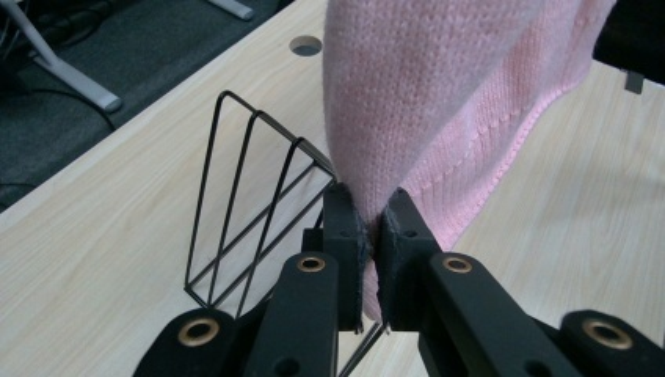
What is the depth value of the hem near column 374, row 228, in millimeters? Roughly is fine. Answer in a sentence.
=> It's about 101 millimeters away.
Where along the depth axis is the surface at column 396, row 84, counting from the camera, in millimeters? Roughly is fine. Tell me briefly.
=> Roughly 76 millimeters.
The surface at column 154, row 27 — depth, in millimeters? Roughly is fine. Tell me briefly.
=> Around 1570 millimeters.
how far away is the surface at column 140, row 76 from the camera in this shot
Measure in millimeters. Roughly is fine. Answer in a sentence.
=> The depth is 1413 millimeters.
